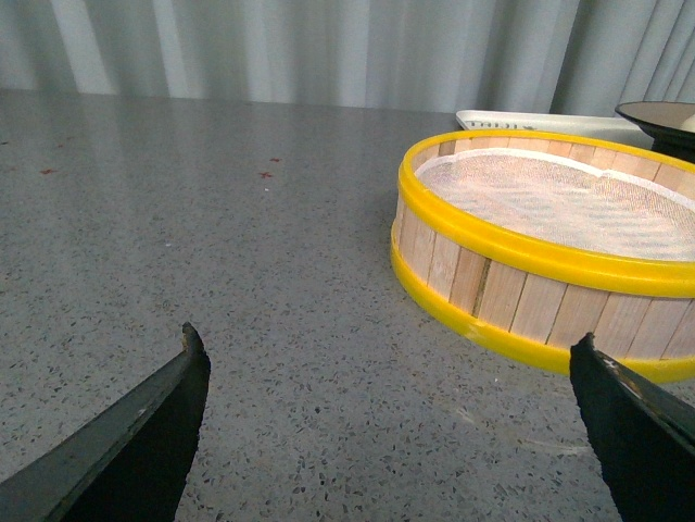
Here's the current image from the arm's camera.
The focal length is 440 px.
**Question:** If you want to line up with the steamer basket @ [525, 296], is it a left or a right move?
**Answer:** right

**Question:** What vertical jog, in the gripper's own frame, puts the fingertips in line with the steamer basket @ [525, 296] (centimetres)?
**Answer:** 4.5 cm down

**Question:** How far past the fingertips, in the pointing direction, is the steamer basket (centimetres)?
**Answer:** 9.3 cm

